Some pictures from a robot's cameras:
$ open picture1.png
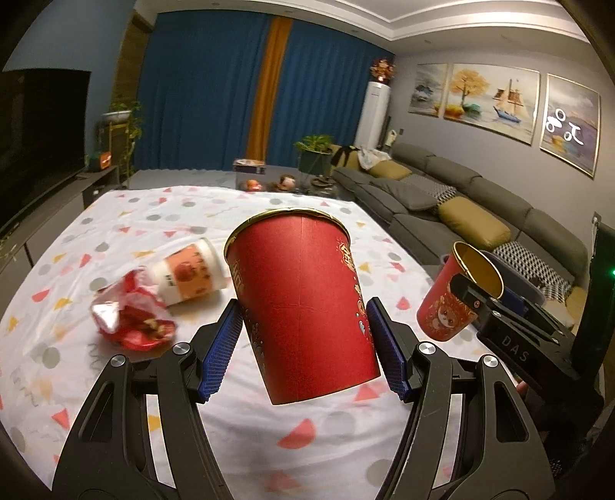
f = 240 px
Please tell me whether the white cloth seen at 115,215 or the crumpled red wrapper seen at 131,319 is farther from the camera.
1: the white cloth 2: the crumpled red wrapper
1
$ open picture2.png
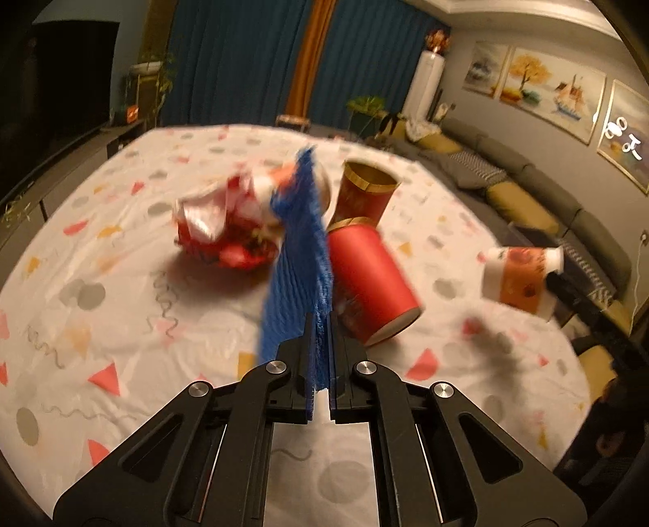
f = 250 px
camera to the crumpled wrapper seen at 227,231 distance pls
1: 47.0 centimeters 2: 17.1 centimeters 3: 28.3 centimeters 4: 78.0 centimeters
2
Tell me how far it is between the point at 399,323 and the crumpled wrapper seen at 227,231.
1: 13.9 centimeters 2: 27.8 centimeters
1
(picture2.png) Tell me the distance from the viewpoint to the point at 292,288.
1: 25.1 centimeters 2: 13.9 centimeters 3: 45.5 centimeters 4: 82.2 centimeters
2
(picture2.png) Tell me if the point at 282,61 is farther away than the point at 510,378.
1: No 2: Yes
2
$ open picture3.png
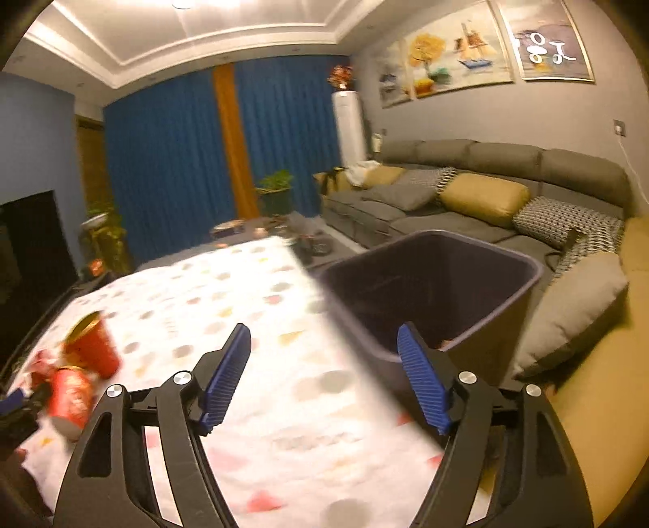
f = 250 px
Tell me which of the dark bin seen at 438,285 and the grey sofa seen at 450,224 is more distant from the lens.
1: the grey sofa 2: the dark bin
1
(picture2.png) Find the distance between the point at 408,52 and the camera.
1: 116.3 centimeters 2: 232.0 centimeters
2
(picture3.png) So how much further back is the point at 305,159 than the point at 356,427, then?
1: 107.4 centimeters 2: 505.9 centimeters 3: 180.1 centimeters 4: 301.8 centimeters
4
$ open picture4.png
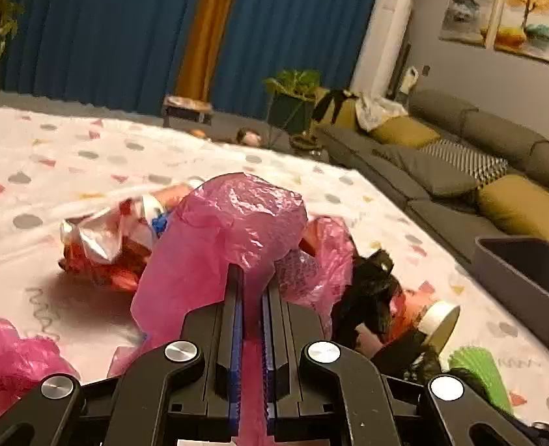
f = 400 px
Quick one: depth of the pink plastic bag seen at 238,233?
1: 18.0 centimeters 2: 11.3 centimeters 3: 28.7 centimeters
2
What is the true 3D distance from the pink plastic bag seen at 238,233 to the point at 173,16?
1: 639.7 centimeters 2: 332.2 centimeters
2
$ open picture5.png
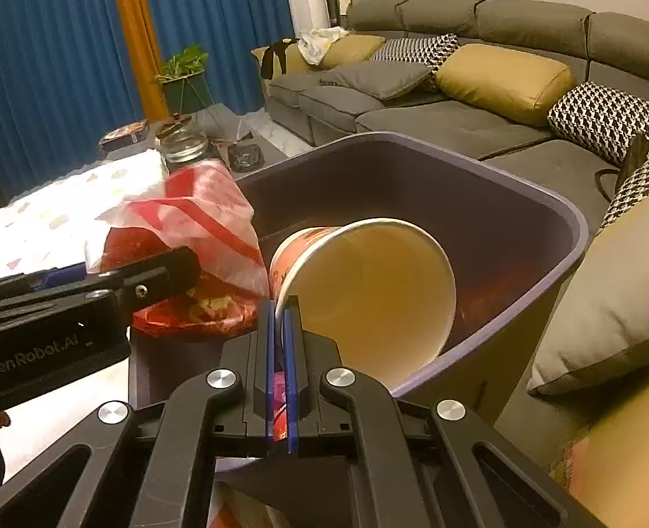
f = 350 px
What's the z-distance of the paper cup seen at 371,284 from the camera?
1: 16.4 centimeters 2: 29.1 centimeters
1
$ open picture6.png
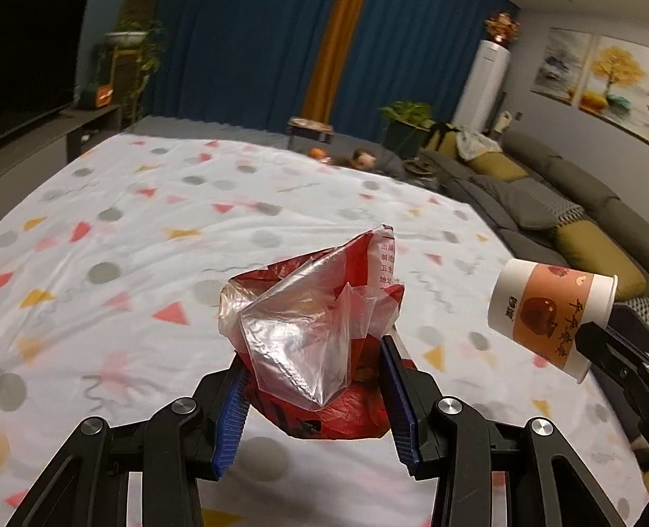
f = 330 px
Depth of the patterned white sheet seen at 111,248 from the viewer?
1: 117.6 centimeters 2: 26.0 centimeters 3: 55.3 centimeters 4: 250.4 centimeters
2
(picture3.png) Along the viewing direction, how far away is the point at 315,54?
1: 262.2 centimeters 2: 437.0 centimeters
1
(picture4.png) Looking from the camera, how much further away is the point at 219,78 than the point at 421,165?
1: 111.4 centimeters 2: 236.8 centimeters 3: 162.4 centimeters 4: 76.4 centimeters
1
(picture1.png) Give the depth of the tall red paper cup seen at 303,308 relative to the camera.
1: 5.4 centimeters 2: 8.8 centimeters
2
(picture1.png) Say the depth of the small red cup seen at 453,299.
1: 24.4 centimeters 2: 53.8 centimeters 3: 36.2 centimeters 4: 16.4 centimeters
4
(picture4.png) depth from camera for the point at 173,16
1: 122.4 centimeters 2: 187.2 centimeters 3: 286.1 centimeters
3
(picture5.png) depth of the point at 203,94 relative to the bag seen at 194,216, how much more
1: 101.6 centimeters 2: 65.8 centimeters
1
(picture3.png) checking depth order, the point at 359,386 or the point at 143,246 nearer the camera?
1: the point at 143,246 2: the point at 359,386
2
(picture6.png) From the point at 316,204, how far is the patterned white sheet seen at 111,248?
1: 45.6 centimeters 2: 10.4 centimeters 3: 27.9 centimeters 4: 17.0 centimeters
3
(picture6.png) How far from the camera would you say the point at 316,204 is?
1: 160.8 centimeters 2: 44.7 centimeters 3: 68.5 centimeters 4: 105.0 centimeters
2
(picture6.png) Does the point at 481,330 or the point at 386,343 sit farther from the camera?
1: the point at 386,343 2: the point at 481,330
2
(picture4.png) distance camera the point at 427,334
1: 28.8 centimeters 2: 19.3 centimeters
1
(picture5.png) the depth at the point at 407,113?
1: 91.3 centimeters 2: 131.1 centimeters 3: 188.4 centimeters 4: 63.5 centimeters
2
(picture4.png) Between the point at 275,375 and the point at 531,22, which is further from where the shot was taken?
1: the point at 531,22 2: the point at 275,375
1
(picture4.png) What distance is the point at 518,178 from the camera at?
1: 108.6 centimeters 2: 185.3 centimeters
2
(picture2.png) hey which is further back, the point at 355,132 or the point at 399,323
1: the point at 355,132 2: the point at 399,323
1
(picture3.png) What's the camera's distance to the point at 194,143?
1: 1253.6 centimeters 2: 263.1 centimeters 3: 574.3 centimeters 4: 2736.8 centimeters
2
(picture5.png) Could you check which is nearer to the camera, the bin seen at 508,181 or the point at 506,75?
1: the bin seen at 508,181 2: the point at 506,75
1
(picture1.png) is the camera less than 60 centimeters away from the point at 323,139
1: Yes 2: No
2
